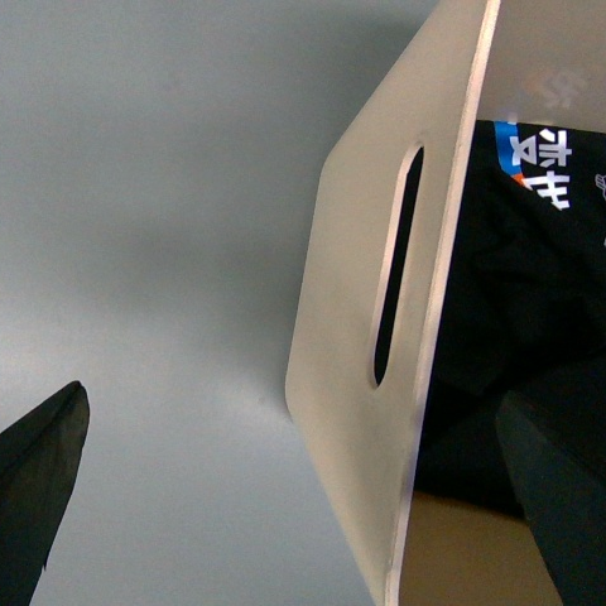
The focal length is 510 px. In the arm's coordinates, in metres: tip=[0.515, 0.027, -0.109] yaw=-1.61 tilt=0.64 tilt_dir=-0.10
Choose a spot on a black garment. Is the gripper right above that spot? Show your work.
Black garment: at (523, 328)
Going straight down, the gripper lands at: (233, 377)
Gap right in the image ≈ 0.176 m
Gap up in the image ≈ 0.035 m
Image right, in the arm's axes = (cos(yaw), sin(yaw)) = (cos(-1.61), sin(-1.61)) = (-0.039, -0.999)
Image up, in the arm's axes = (-sin(yaw), cos(yaw)) = (0.999, -0.039)
Move = gap right × image right + gap up × image up = 0.176 × (-0.039, -0.999) + 0.035 × (0.999, -0.039) = (0.028, -0.177) m
New position = tip + move = (0.515, 0.027) + (0.028, -0.177) = (0.543, -0.150) m
Length of the move = √(0.028² + (-0.177)²) = 0.179 m
Lined up (within 0.02 m)? 0.179 ≥ 0.02, so no
